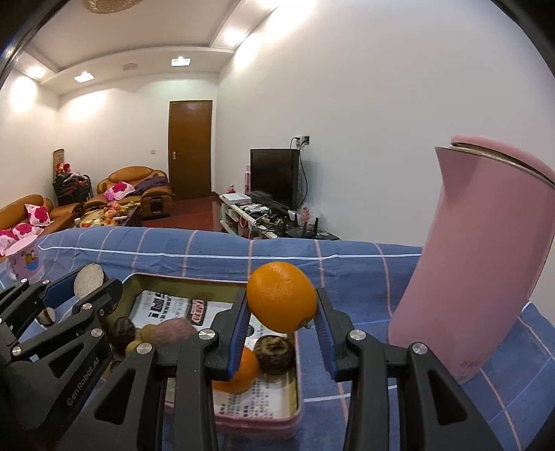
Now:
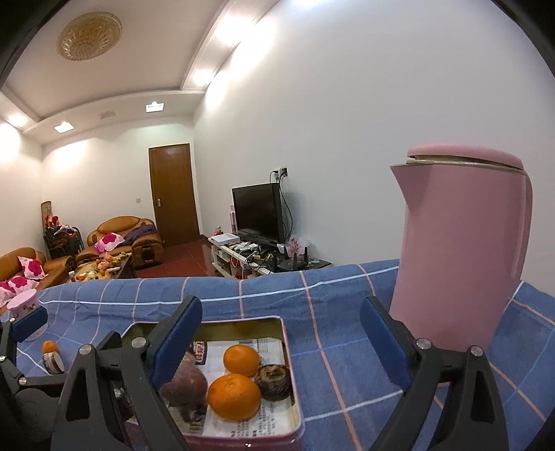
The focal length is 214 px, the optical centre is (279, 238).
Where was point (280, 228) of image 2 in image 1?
[294, 194]
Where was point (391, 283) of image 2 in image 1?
[408, 269]
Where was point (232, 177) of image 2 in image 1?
[251, 138]
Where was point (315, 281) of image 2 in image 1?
[330, 253]
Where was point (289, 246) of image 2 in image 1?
[300, 214]
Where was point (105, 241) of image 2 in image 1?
[115, 190]
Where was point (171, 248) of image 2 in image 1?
[181, 201]
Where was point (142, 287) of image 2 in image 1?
[146, 237]
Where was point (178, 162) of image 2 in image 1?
[199, 118]
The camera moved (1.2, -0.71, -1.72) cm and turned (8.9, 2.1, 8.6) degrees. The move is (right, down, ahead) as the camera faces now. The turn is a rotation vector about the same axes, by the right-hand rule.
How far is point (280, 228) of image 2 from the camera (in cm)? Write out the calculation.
Match in image 1: (294, 194)
Lens distortion: small
Without the rotation = (294, 194) rotated by (-8.9, -2.1, -8.6) degrees = (282, 227)
Parallax in x = 282 - 280 = 2 px, too small to triangulate
Depth by eye ~ 158.5 cm
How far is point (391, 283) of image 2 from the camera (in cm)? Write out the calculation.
Match in image 1: (408, 269)
Lens distortion: too large to triangulate
Depth by eye ~ 27.2 cm
